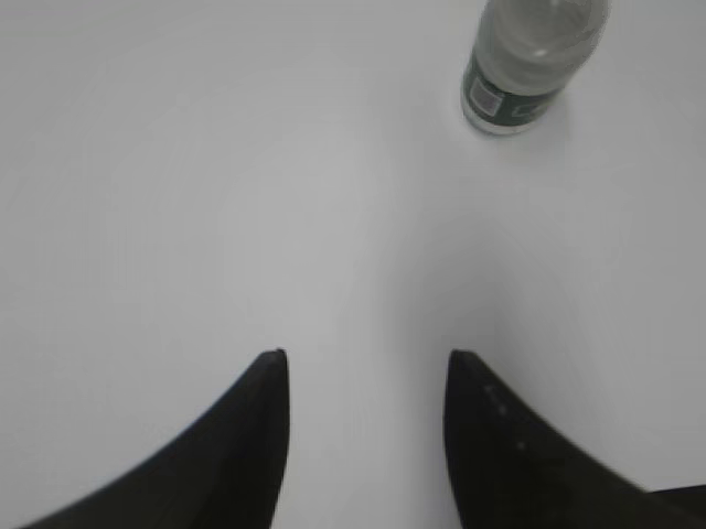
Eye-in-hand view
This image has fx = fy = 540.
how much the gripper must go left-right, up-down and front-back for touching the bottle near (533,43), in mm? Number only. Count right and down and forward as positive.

[80, -72, 172]

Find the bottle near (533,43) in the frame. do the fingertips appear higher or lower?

lower

